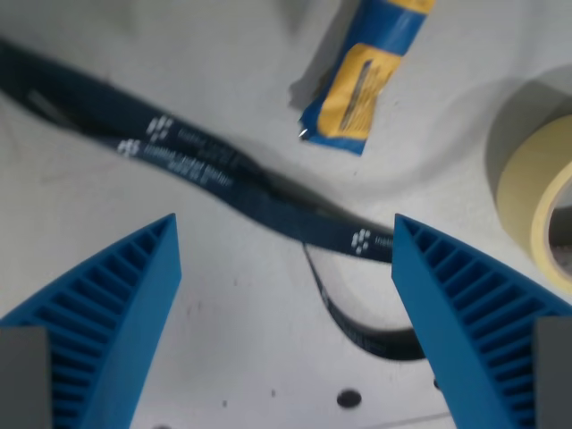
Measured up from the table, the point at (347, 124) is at 3.1cm.
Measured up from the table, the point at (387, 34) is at 3.5cm.
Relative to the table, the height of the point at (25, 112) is 0.0cm.
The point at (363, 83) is 3.3cm above the table.
